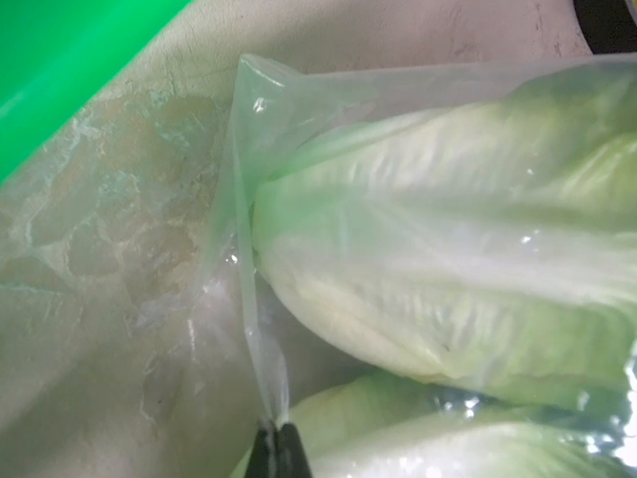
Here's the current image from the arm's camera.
The along-axis distance from the fingertips to the tape roll works out to 267 mm.
For the arm to point straight at the tape roll, its up/down shift in the gripper's own frame is 90 mm up.
With respect to the gripper tips, the lateral displacement of the tape roll is 266 mm to the right.
